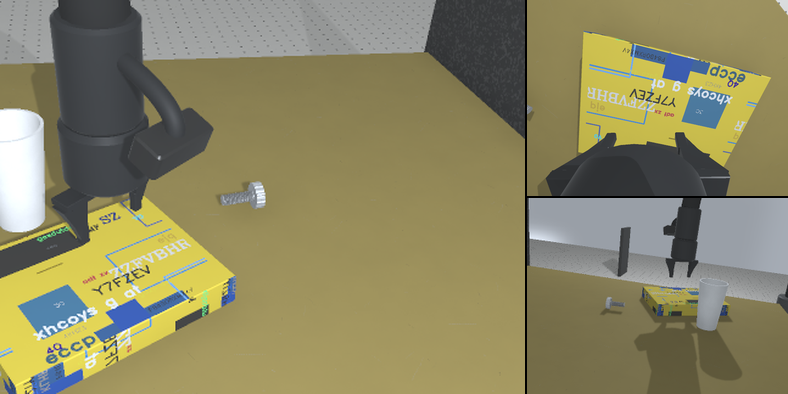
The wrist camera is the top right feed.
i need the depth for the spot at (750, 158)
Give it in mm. Maybe 230 mm.
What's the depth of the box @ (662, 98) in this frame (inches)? It's about 6.4 in away.
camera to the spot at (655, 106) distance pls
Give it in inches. Somewhere near 6.5 in.
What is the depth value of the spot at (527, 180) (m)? 0.257 m or so.
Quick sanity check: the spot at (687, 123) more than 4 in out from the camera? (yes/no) yes
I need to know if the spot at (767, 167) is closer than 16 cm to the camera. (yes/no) no
